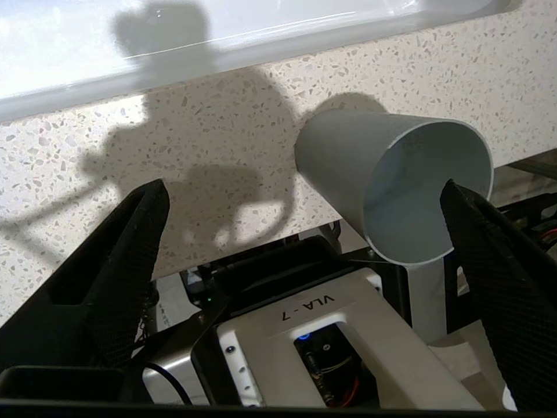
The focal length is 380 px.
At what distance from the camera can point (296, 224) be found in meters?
0.302

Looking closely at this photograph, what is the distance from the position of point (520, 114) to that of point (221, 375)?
0.398 m

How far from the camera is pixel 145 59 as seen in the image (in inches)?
13.55

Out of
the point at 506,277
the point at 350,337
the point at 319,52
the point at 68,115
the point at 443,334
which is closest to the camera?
the point at 506,277

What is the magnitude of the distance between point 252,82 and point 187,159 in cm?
6.7

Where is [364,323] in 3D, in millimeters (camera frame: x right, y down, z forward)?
(86, 116, 381)

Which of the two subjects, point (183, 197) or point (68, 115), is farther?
point (183, 197)

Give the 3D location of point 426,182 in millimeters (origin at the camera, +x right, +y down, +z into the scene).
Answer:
(91, -17, 234)

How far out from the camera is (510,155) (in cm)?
35.3

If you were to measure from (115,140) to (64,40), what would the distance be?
15.1 cm

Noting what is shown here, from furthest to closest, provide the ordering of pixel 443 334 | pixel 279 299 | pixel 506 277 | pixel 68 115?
pixel 443 334 → pixel 279 299 → pixel 68 115 → pixel 506 277

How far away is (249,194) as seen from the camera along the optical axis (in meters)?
0.280

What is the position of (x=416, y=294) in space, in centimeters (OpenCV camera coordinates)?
(17.6, 10.8, 48.0)

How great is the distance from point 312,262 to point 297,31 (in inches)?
10.80

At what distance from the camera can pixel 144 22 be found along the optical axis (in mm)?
336

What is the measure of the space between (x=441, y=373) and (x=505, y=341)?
270 mm

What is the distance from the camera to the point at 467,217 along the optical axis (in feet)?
0.365

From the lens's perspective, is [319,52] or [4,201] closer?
[4,201]

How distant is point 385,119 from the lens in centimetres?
20.0

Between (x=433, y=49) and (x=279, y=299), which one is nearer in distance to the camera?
(x=433, y=49)

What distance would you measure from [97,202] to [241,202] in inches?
3.83

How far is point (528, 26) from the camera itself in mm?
312

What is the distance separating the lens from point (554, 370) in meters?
0.073
